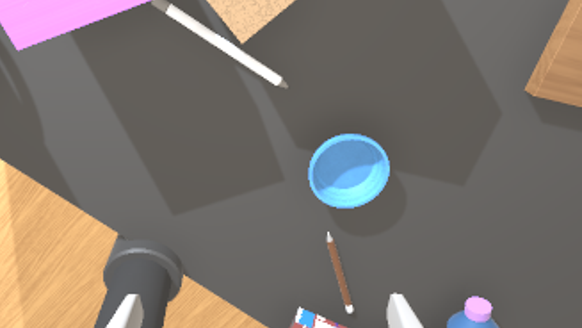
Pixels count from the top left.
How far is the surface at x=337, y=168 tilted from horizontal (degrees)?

approximately 0°

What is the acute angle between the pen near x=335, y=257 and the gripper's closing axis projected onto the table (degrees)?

approximately 73°

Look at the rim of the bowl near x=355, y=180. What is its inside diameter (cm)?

approximately 7.6 cm

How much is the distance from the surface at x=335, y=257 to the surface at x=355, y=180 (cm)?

approximately 10.3 cm

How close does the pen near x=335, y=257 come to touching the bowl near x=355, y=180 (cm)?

approximately 5.0 cm

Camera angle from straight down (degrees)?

approximately 27°

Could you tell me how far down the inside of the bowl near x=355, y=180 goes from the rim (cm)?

approximately 2.0 cm

